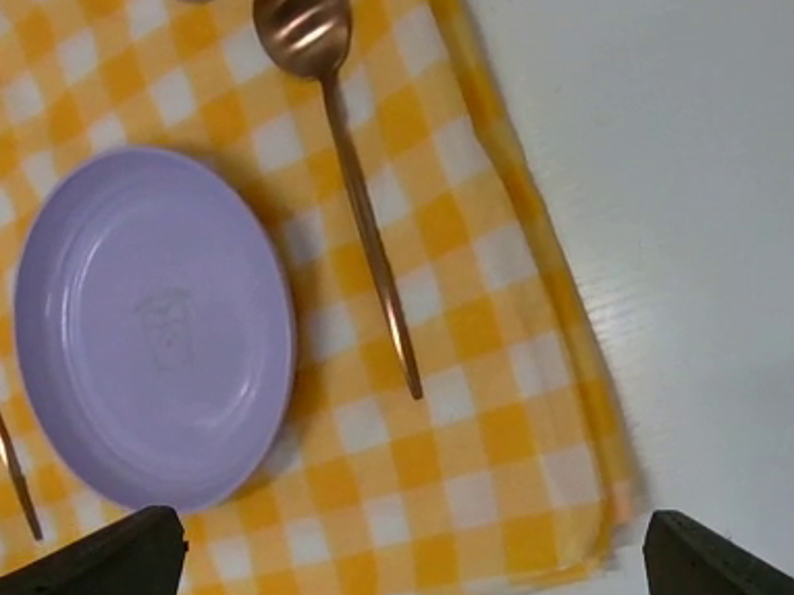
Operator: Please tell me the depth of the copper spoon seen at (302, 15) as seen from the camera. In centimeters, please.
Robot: 37.9
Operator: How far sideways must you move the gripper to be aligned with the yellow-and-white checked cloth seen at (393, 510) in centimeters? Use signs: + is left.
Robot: +1.9
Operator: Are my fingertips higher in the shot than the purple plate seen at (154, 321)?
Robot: no
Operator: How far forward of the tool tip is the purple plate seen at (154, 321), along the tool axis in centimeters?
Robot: 25.7
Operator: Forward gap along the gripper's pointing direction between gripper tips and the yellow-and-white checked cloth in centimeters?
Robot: 14.7
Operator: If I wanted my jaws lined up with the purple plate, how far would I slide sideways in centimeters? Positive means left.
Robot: +15.9
